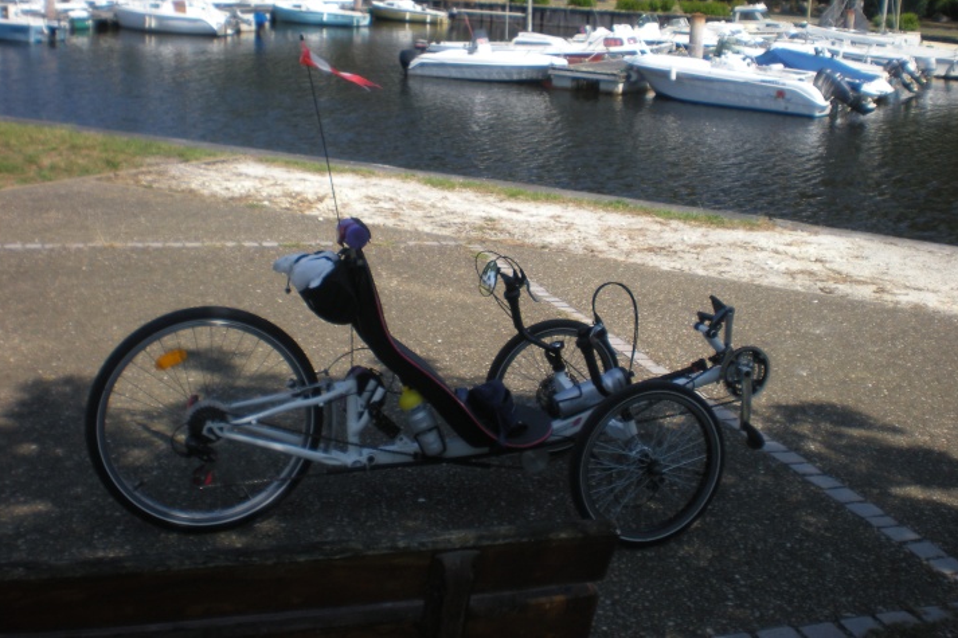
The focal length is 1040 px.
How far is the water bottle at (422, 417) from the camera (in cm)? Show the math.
Edges: (405, 386), (436, 457)
Physical size ≈ 28.9 cm
Size in the image = √((436 - 405)² + (457 - 386)²) = 77 px
Distance from the camera = focal length × physical size / size in the image = 1040 × 28.9 / 77 = 390.3 cm
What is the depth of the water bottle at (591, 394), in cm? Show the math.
Edges: (549, 411), (630, 375)
Physical size ≈ 35.7 cm
Size in the image = √((630 - 549)² + (411 - 375)²) = 89 px
Distance from the camera = focal length × physical size / size in the image = 1040 × 35.7 / 89 = 417.2 cm
